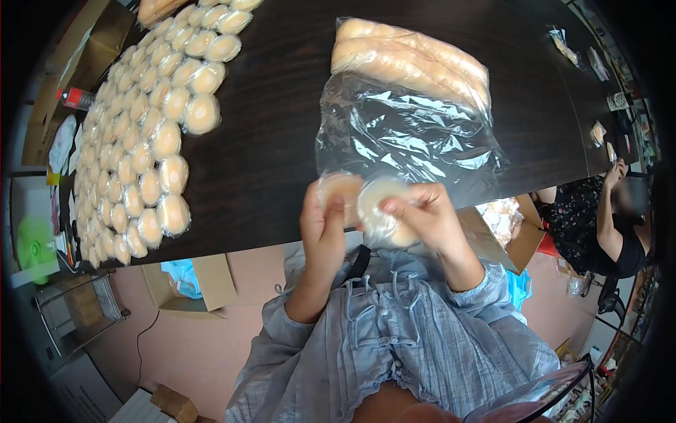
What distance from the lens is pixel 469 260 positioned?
0.223 metres

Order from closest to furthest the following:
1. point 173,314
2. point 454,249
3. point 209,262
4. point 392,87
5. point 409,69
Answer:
point 454,249 → point 409,69 → point 392,87 → point 209,262 → point 173,314

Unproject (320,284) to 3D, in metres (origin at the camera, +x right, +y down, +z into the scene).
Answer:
(-0.020, 0.085, 0.257)

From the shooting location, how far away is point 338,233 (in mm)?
240

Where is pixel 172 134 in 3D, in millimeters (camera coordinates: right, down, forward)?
(-289, -142, 278)

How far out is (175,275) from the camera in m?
1.051

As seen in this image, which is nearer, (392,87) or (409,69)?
(409,69)

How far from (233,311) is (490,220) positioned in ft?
4.543

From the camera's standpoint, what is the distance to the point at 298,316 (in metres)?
0.279

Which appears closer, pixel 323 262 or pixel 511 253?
pixel 323 262

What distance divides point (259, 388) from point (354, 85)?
435 millimetres

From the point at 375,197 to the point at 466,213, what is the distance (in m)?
0.707

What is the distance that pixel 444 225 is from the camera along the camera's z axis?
0.207 metres

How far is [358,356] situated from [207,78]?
47.7cm

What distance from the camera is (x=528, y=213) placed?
2.379 ft

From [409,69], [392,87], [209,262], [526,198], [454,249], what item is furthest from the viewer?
[209,262]

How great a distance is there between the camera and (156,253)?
32.2 centimetres

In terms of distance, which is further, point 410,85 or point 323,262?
point 410,85

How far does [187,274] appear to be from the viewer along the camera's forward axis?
104.8 cm

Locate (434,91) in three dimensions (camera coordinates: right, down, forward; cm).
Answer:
(15.9, -20.2, 28.7)

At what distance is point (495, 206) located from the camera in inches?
29.10

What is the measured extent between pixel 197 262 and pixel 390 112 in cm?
104.3

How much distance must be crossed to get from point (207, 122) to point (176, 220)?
0.170 meters
